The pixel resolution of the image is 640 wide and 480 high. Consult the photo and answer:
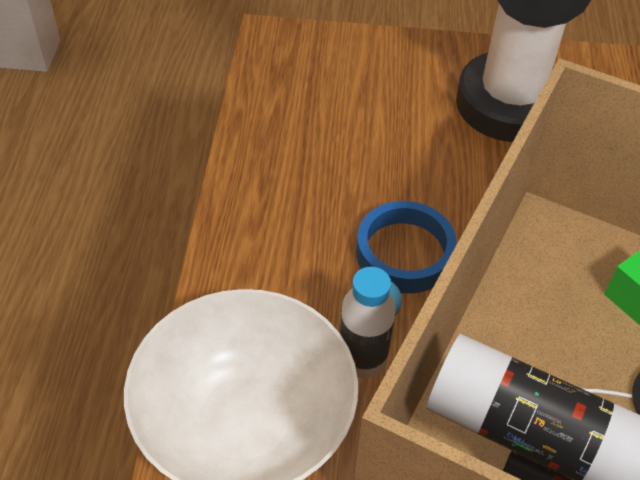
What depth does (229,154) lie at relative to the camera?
950 mm

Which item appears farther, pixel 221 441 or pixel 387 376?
pixel 221 441

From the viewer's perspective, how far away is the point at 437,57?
1.054 meters

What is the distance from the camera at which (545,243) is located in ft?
2.894

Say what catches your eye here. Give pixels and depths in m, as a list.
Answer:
- bowl [241, 389]: 0.774 m

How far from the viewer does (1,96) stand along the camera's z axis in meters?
2.015

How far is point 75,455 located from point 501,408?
3.467ft

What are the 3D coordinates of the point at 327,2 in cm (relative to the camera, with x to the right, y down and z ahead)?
(1.9, -59.6, 225.2)

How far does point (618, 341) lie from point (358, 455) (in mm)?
316

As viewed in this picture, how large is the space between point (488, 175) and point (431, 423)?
0.979ft

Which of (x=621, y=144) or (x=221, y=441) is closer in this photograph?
(x=221, y=441)

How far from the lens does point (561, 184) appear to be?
2.930ft

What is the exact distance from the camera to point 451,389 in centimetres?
61.9

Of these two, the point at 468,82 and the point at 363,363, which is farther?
the point at 468,82

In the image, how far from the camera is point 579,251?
877 millimetres

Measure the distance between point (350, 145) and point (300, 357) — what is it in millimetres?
280

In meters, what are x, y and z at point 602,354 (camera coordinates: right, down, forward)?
(0.253, 0.103, 0.805)

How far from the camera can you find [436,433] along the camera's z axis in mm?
754
